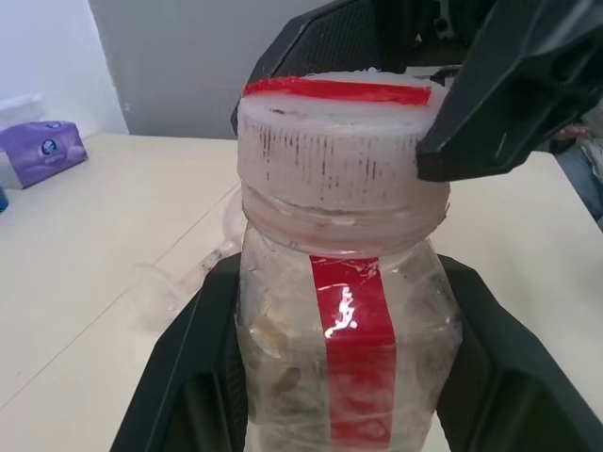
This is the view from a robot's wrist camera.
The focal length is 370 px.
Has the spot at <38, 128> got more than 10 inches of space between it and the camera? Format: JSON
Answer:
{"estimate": true}
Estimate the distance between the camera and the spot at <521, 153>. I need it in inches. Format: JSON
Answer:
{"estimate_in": 2.4}
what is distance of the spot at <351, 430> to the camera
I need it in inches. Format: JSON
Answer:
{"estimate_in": 2.7}
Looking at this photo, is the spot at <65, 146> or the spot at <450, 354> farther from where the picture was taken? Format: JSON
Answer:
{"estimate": "spot at <65, 146>"}
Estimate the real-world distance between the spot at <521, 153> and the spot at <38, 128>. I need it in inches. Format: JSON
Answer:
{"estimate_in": 26.1}
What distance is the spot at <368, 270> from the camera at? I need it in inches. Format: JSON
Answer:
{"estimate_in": 2.5}
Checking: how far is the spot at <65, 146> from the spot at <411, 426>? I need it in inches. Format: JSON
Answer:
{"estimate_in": 25.9}
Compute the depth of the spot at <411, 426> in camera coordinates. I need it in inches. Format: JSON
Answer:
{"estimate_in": 2.8}
